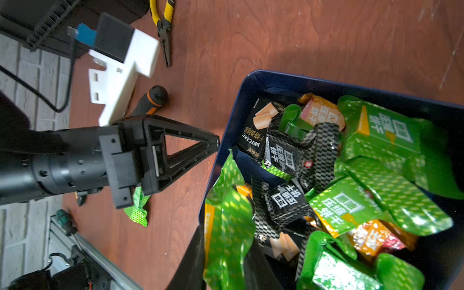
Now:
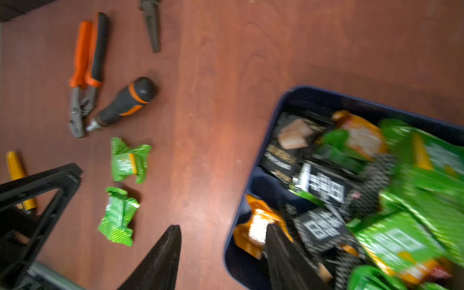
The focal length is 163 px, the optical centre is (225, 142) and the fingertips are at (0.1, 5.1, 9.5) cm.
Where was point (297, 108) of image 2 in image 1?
[271, 94]
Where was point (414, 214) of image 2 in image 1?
[358, 178]
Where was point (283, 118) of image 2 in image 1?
[258, 103]
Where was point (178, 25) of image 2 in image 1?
[184, 43]
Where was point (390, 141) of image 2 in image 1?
[346, 116]
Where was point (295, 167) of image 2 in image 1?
[263, 143]
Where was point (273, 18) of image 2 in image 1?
[254, 26]
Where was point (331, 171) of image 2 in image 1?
[283, 141]
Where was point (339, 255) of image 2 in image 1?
[307, 229]
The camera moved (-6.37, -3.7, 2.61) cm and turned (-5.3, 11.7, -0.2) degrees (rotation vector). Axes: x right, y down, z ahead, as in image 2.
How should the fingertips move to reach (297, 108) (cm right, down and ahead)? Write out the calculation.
In image 1: (271, 94)
Lens distortion: small
Without the rotation = (271, 94) rotated by (5.3, -11.7, 0.2) degrees = (238, 79)
Parallax in x = 238 − 297 = -59 px
Pixels from centre = 238 − 225 = 13 px
Depth = (focal length × move right − pixels from centre × move ahead) / parallax = (163 × (-6.37) − 13 × 2.61) / (-59) = (-1038.31 − 33.93) / (-59) = -1072.24 / (-59) = 18.2 cm
Right of the camera ≈ 8.1 cm
Down from the camera ≈ -3.6 cm
Offset = (right, down, depth) − fingertips = (8.1, -3.6, 18.2) − (0.1, 5.1, 9.5) = (8.0, -8.7, 8.7) cm
If I closed now, would that point be between the fingertips? no
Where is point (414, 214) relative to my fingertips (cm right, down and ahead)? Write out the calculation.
In image 1: (358, 178)
Lens distortion: small
Without the rotation = (358, 178) rotated by (5.3, -11.7, 0.2) degrees = (308, 159)
Parallax in x = 308 − 414 = -106 px
Pixels from centre = 308 − 225 = 83 px
Depth = (focal length × move right − pixels from centre × move ahead) / parallax = (163 × (-6.37) − 83 × 2.61) / (-106) = (-1038.31 − 216.63) / (-106) = -1254.94 / (-106) = 11.8 cm
Right of the camera ≈ 13.8 cm
Down from the camera ≈ 4.9 cm
Offset = (right, down, depth) − fingertips = (13.8, 4.9, 11.8) − (0.1, 5.1, 9.5) = (13.7, -0.2, 2.3) cm
If I closed now, would that point be between the fingertips? no
